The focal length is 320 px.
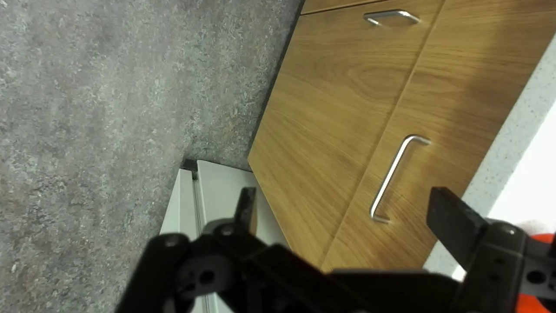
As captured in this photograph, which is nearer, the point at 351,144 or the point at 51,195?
the point at 351,144

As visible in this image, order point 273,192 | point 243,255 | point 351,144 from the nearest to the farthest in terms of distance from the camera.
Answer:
point 243,255
point 351,144
point 273,192

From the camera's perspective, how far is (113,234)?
1135mm

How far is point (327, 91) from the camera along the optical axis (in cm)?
61.9

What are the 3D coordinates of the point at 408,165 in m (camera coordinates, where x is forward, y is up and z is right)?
(0.374, -0.011, 0.152)

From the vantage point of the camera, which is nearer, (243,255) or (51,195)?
(243,255)

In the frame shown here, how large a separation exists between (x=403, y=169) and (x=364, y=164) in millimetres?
80

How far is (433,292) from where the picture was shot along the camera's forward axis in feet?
0.286

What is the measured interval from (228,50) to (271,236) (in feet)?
1.999

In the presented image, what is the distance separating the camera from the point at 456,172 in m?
0.314

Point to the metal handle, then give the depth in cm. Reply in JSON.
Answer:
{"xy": [391, 174], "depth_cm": 36.2}

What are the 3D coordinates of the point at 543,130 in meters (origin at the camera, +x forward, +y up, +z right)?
(0.234, 0.020, 0.194)

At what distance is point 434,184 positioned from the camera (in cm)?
33.6

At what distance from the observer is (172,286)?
0.290 feet

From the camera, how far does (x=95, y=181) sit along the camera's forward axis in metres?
1.060

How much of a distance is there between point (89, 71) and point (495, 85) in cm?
102.0

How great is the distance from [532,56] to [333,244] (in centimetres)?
32.8

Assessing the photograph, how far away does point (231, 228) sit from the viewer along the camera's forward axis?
116 mm
